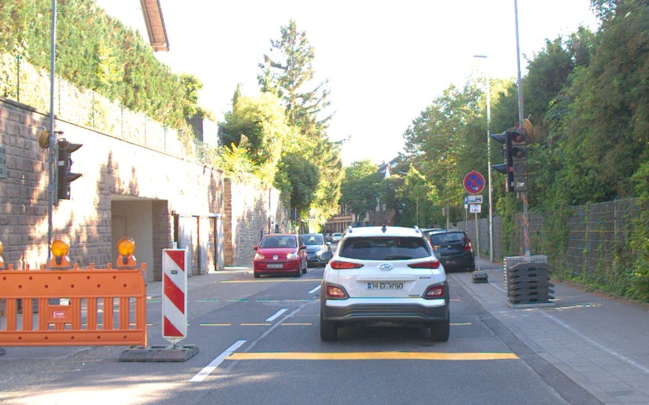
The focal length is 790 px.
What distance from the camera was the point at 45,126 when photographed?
55.6ft

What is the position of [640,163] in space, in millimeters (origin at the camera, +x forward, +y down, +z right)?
(16264, -782, 6593)

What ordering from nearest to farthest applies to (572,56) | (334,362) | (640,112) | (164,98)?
(334,362) < (640,112) < (572,56) < (164,98)

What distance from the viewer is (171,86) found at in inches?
1156

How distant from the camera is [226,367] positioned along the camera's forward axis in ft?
29.8

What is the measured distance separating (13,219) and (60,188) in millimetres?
1063

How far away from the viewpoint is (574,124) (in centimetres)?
1719

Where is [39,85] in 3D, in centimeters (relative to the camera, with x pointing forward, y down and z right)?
(1884, -258, -660)

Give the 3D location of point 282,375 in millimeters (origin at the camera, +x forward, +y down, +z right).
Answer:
(8534, 1777, -456)

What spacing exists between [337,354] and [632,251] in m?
8.07

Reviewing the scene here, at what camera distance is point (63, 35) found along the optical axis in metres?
20.5

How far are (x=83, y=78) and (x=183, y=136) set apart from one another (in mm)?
11402

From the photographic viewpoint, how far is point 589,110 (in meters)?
16.5

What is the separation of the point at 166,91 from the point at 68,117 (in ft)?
28.6

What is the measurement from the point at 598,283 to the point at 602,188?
274 centimetres

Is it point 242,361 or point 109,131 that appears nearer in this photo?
point 242,361

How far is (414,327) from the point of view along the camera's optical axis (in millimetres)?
10658

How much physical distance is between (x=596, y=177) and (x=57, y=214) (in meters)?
12.6

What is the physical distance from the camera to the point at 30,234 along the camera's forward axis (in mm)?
16117

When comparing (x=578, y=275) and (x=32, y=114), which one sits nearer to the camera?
(x=32, y=114)

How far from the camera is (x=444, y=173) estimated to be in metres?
70.6

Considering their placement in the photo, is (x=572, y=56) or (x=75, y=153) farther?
(x=572, y=56)

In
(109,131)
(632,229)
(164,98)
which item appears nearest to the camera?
(632,229)
